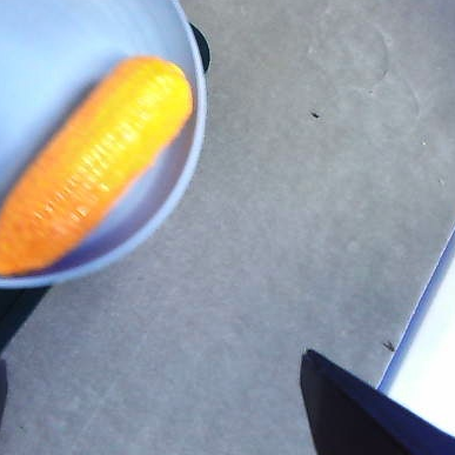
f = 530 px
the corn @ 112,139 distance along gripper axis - 15.5 centimeters
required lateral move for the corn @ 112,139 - left
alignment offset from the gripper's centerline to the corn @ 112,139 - 2.2 centimeters to the left, 2.6 centimeters up
